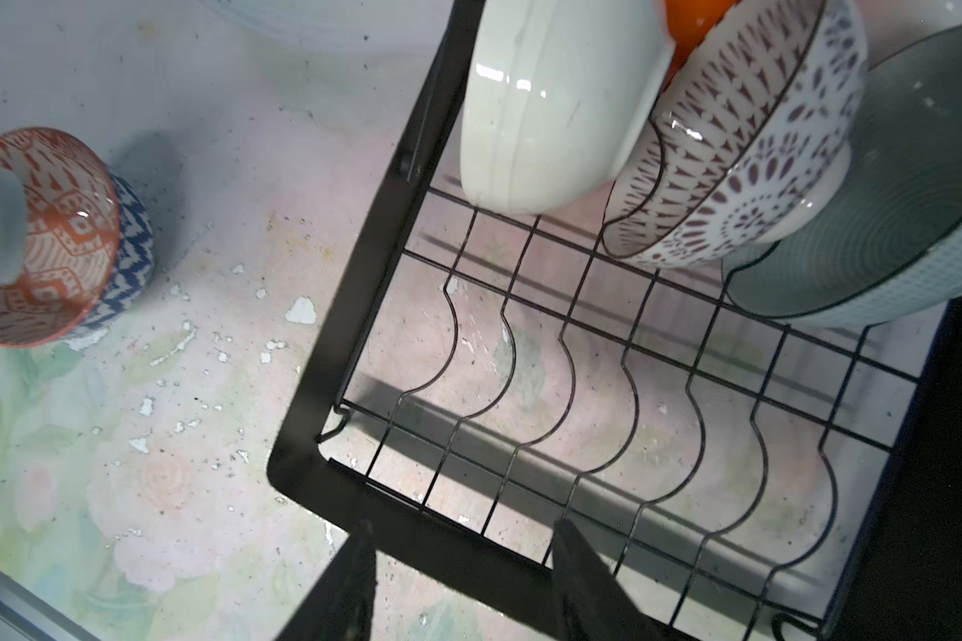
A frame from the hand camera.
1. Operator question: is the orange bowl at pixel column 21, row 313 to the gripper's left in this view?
yes
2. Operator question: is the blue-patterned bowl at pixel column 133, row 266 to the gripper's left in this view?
yes
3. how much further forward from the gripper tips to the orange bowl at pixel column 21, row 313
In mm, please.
142 mm
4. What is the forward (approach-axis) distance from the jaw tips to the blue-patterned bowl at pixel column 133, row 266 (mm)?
143 mm
